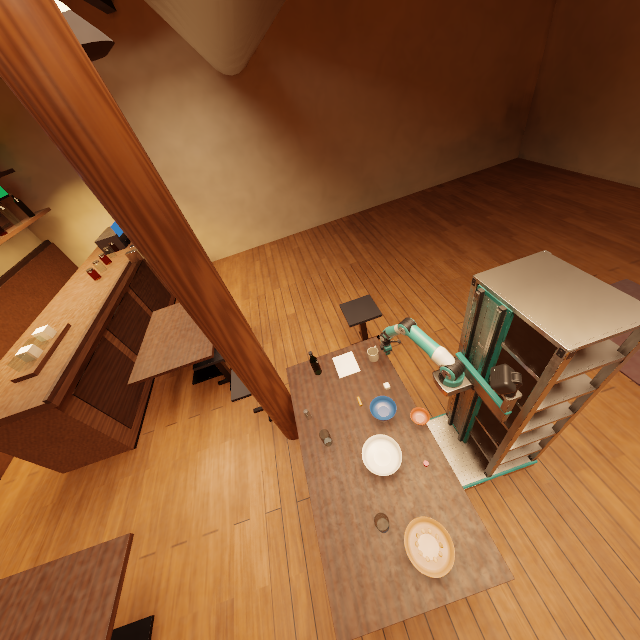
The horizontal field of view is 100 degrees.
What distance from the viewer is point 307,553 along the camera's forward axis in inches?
80.04

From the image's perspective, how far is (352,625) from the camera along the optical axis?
4.006 feet

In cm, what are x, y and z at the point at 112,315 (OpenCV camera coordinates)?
(-255.8, -5.5, 330.9)

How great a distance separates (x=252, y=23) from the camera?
0.833 m

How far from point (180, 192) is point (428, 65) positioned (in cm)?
488.9

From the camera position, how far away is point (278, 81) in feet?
14.077

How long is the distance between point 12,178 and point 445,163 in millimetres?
7821

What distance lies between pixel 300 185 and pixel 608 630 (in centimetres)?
619.9

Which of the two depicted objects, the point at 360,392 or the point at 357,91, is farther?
the point at 357,91

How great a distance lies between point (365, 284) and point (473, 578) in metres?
3.382

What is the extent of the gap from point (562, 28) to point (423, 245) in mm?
4334

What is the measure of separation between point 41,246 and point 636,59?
32.079 feet

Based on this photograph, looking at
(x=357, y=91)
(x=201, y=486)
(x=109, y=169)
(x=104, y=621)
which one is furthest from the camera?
(x=357, y=91)

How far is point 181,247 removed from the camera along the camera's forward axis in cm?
124.9

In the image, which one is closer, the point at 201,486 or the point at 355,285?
the point at 201,486

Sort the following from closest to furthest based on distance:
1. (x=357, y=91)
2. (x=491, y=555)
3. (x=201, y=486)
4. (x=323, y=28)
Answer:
(x=491, y=555)
(x=201, y=486)
(x=323, y=28)
(x=357, y=91)

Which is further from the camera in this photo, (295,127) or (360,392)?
(295,127)

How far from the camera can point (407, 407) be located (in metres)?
1.867

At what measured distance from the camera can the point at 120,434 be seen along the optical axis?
2836 mm

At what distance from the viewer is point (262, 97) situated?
4.369 metres

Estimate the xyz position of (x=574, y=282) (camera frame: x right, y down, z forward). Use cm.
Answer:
(110.2, -16.2, 116.2)

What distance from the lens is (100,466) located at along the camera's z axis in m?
2.971

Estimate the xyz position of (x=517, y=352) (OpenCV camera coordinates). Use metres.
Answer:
(0.915, 0.150, 1.243)
